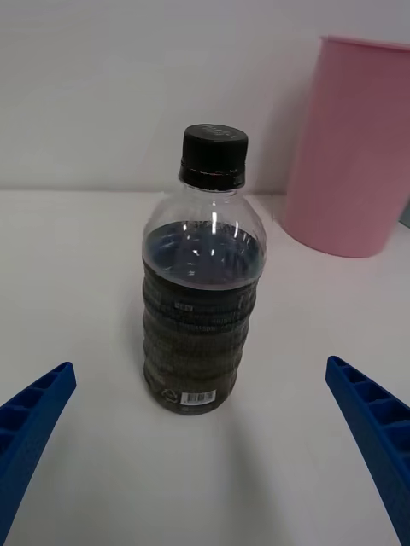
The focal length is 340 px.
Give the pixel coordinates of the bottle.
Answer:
(199, 276)

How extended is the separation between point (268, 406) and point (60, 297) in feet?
0.697

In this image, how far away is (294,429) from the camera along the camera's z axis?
0.226m

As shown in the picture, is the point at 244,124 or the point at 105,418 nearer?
the point at 105,418

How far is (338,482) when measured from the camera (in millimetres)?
201

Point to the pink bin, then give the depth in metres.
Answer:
[349, 144], 0.357 metres

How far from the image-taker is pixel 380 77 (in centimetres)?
31.3

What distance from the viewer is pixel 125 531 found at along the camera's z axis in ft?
0.567

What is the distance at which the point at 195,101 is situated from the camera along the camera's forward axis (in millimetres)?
462

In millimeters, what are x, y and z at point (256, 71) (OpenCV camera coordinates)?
(71, -274, 448)

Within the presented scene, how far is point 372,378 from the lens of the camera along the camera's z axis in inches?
10.53

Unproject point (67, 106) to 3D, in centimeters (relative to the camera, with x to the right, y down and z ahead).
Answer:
(-18.4, -22.7, 44.7)

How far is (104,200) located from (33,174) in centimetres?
11.1

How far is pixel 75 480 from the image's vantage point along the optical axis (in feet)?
0.621

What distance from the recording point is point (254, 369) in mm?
266

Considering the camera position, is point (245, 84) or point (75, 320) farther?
point (245, 84)

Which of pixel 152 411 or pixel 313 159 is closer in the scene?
pixel 152 411

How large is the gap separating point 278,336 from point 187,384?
0.394ft

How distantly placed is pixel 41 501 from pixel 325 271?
13.55 inches
